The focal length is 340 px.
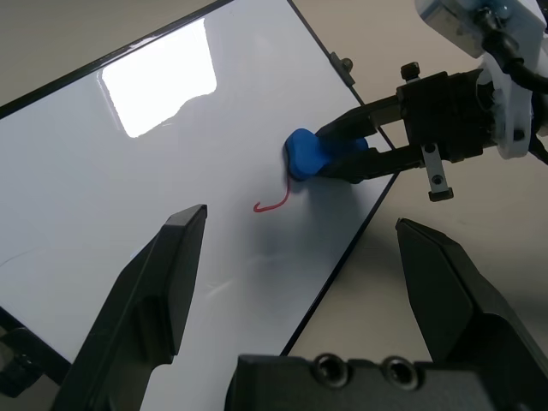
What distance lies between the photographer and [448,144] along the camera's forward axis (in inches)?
8.52

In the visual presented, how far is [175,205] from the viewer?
0.714 feet

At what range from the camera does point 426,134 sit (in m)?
0.219

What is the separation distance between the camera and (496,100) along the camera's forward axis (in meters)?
0.190

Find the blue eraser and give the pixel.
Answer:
(305, 153)
